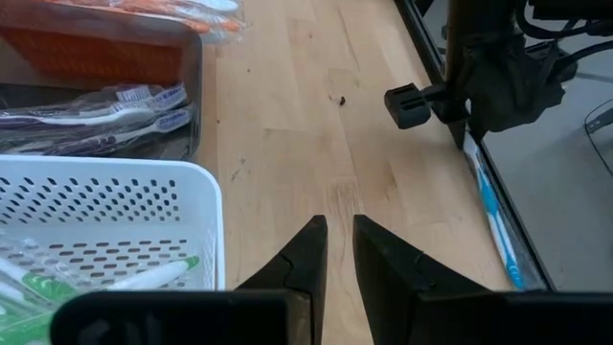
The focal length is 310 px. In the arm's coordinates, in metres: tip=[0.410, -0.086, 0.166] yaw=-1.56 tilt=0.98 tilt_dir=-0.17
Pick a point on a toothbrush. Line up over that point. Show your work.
Toothbrush: pixel (471, 149)
Going straight down, the gripper lands at: (268, 311)
Gap right in the image ≈ 0.226 m
Gap up in the image ≈ 0.186 m
Image right, in the arm's axes = (cos(yaw), sin(yaw)) = (cos(-1.56), sin(-1.56)) = (0.011, -1.000)
Image up, in the arm's axes = (-sin(yaw), cos(yaw)) = (1.000, 0.011)
Move = gap right × image right + gap up × image up = 0.226 × (0.011, -1.000) + 0.186 × (1.000, 0.011) = (0.188, -0.224) m
Target = tip + move = (0.410, -0.086) + (0.188, -0.224) = (0.598, -0.310) m
Distance to move = √(0.188² + (-0.224)²) = 0.292 m
Lined up before moving (within 0.02 m)? 0.292 ≥ 0.02, so no
